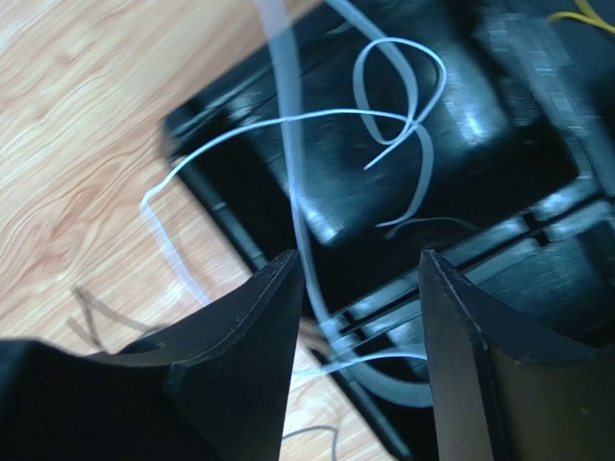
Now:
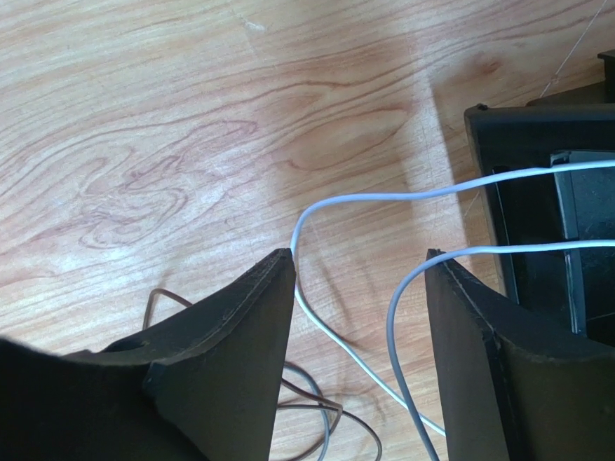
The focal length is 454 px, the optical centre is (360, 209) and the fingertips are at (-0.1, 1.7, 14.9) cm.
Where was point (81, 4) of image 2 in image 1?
[5, 152]
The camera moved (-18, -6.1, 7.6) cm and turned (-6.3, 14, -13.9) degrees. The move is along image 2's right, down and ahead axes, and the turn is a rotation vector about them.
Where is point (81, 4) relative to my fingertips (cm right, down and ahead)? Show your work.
In image 1: (5, 152)
Lens distortion: small
With the camera's turn undone = (5, 152) rotated by (6.3, -14, 13.9) degrees = (-198, -51)
Parallax in x = -198 − 81 = -279 px
Pixels from centre = -198 − 360 = -558 px
Depth = (focal length × move right − pixels from centre × move ahead) / parallax = (454 × (-18) − (-558) × 7.6) / (-279) = (-8172 − (-4240.8)) / (-279) = -3931.2 / (-279) = 14.1 cm
Right of the camera ≈ -8.8 cm
Down from the camera ≈ -6.5 cm
From the fingertips = (right, down, depth) − fingertips = (-8.8, -6.5, 14.1) − (-0.1, 1.7, 14.9) = (-8.7, -8.2, -0.8) cm
Between the fingers? no
